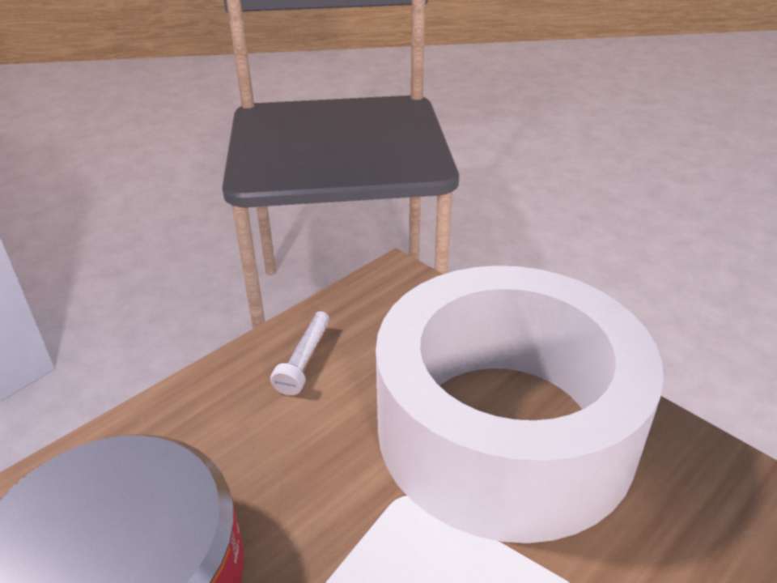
**Question:** How far from the camera would you say pixel (x=523, y=568) is? A rough figure will do.
**Answer:** Roughly 253 millimetres from the viewpoint.

**Question:** Find the distance between the bolt at (x=291, y=372) and the camera. A rough figure will do.
**Answer:** That's 313 millimetres.

**Question:** is pixel (x=491, y=256) nearer to camera compared to pixel (x=522, y=486)
(yes/no)
**Answer:** no

**Question:** When you look at this picture and think about how far things are from the camera, which would you say is nearer, pixel (x=594, y=317) or pixel (x=378, y=25)?
**Answer:** Pixel (x=594, y=317) is nearer.

